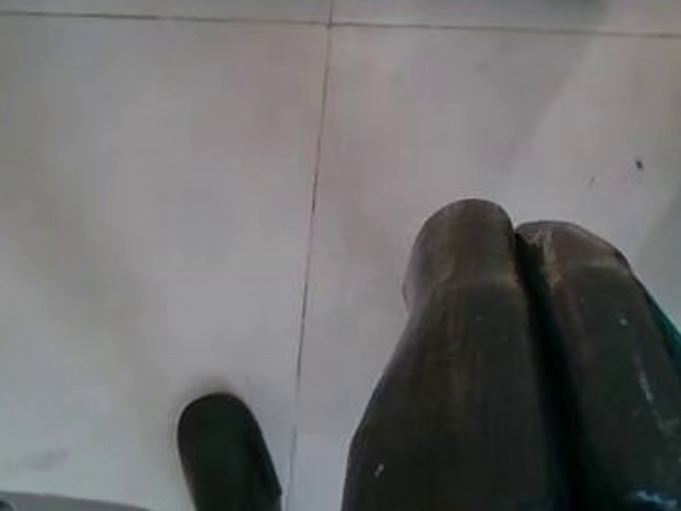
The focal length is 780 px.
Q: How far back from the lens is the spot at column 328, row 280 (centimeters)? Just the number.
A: 65.8
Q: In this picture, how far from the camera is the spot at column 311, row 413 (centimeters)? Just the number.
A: 65.6
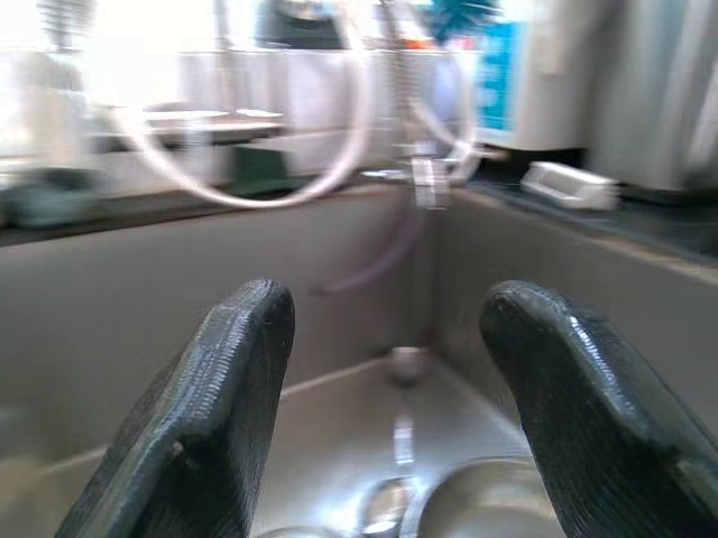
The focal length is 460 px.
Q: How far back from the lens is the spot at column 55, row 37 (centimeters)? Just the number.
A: 34.5
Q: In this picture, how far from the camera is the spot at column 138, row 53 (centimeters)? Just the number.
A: 38.4
